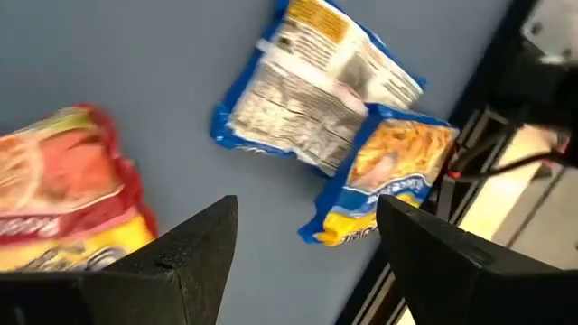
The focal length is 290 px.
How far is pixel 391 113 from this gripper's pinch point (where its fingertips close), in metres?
0.102

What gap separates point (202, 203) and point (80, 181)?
91mm

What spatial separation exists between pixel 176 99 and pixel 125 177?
2.33 inches

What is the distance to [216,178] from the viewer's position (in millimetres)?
228

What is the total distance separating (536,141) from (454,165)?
120 mm

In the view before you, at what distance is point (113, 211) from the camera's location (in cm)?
17.1

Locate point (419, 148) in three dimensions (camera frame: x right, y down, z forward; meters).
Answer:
(0.093, -0.010, 0.205)

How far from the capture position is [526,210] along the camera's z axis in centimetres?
36.8

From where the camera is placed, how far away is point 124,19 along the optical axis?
16.8 centimetres

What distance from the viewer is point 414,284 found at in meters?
0.083

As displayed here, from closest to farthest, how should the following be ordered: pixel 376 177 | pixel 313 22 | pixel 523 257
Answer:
1. pixel 523 257
2. pixel 313 22
3. pixel 376 177

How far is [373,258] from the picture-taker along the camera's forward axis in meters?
0.325

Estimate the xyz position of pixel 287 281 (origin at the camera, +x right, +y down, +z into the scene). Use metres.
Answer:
(0.001, 0.122, 0.302)

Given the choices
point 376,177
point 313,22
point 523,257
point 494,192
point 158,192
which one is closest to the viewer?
point 523,257

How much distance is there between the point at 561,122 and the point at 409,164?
0.463 feet

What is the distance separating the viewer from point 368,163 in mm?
191

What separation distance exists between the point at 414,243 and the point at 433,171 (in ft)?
0.566

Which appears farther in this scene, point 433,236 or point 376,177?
point 376,177

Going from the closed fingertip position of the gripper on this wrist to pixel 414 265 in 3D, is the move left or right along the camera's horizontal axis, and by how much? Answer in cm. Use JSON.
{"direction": "right", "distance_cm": 2.6}

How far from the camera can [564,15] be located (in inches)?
9.34

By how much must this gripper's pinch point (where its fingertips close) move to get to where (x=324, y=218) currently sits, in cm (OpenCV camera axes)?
(1.6, 2.0, 9.4)

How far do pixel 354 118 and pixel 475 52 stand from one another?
14.1 cm

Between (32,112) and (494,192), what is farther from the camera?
(494,192)

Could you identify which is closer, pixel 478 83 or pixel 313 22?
pixel 313 22

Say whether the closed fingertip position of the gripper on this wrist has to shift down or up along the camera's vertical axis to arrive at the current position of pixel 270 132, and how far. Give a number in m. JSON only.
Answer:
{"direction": "up", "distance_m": 0.039}

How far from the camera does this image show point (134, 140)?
0.198m

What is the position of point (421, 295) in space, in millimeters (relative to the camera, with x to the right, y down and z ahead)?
(37, 37, 81)
